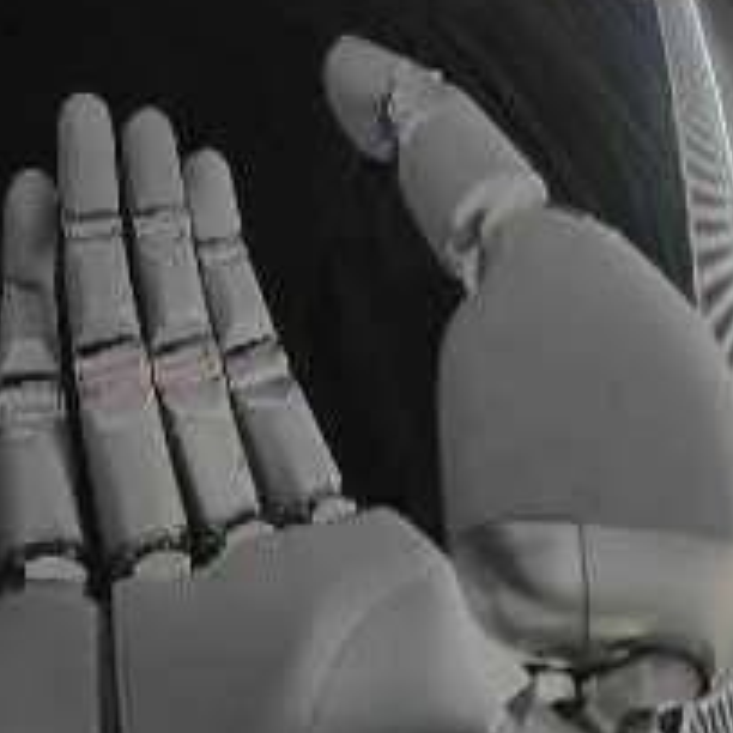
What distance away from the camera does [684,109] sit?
2090 mm

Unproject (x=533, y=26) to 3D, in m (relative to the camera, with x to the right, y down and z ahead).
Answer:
(0.479, -0.741, 1.158)

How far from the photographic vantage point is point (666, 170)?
1.68 meters

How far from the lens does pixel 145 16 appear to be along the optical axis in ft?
1.69

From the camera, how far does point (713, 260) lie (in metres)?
1.66

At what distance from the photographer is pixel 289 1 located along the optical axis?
65.9 cm

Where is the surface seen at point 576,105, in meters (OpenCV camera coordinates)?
(0.608, -0.572, 1.212)

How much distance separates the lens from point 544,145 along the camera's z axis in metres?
1.04

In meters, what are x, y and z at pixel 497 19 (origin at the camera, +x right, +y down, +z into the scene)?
(0.334, -0.676, 1.038)

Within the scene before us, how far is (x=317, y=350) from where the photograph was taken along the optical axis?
595 mm

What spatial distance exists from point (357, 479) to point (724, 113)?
102.21 inches

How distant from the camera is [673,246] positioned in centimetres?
153.5

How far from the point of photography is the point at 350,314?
24.77 inches
